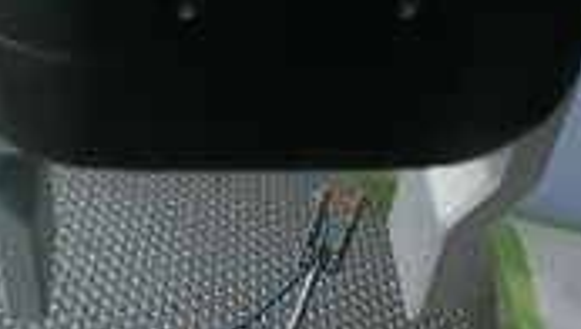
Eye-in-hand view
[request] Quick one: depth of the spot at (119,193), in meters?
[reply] 0.938 meters
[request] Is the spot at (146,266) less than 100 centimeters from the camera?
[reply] Yes
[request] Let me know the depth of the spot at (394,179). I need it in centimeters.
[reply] 112.9 centimeters
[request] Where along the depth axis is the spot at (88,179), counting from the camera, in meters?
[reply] 0.942 meters
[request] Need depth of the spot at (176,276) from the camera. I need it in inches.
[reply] 33.3 inches
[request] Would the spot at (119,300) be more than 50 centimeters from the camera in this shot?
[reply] Yes
